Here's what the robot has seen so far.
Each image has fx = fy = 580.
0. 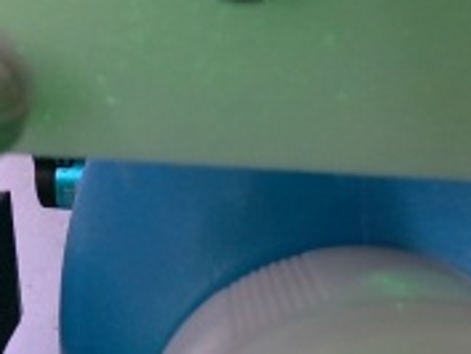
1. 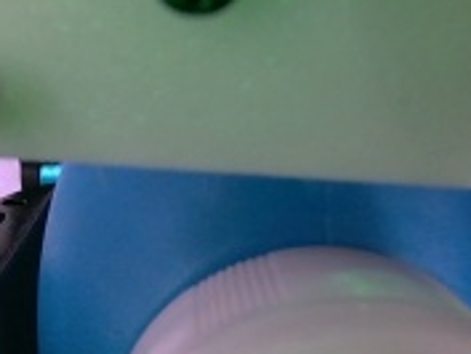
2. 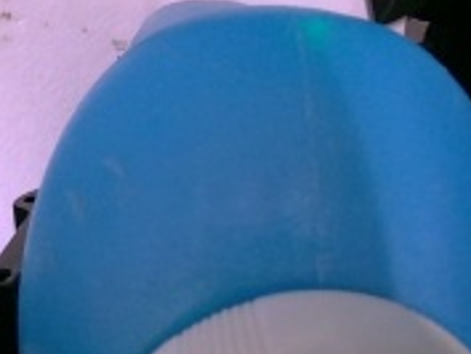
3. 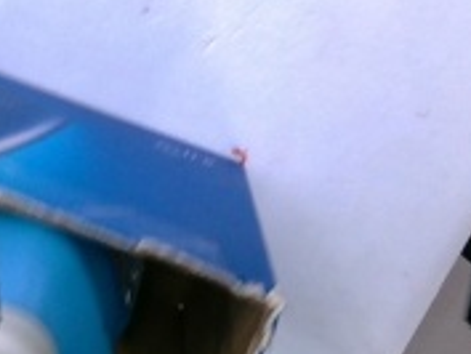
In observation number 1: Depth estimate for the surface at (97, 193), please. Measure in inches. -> 3.2
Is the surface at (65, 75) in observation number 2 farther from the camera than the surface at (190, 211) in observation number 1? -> yes
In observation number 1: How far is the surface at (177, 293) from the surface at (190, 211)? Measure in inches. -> 0.4
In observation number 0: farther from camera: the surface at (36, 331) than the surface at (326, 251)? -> yes
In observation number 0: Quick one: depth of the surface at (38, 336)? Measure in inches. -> 13.6
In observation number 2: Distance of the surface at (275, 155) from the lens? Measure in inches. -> 3.2
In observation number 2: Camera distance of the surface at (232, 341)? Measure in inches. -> 2.6
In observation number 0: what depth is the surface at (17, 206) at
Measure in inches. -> 12.8
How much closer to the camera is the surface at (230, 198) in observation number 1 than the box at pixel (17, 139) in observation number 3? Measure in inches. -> 4.9
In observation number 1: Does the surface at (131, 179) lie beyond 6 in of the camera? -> no
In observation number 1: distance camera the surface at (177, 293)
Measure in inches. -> 3.1
